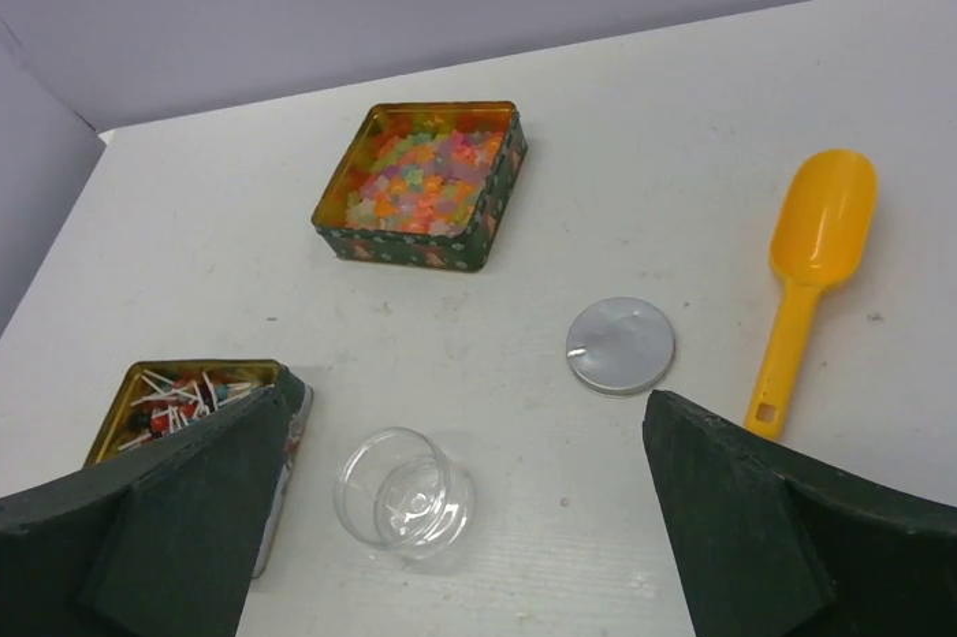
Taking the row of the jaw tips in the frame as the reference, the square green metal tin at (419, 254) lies above it.
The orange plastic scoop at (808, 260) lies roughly 365mm from the fingertips.
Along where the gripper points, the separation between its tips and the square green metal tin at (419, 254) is 327mm.
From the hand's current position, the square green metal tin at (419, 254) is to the left.
